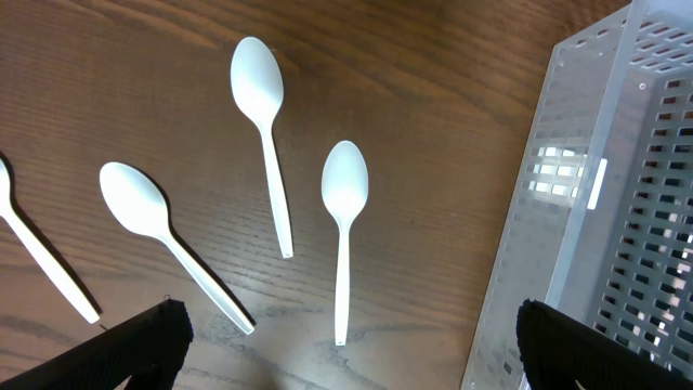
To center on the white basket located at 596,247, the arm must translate right.
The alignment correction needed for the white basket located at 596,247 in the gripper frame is 0.224 m to the right and 0.108 m down.
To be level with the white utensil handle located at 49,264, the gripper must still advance 0.140 m.
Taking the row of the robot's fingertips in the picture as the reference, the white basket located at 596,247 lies above it.
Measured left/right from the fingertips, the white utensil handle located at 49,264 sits 0.224 m to the left.
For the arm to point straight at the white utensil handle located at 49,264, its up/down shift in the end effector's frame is 0.089 m down.
